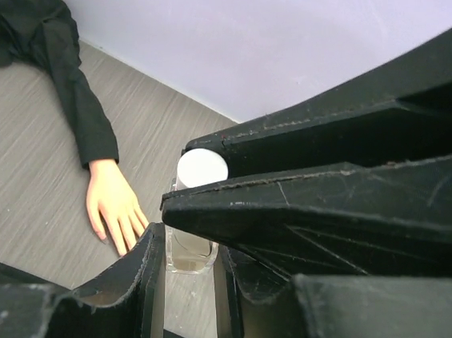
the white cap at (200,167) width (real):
16 mm
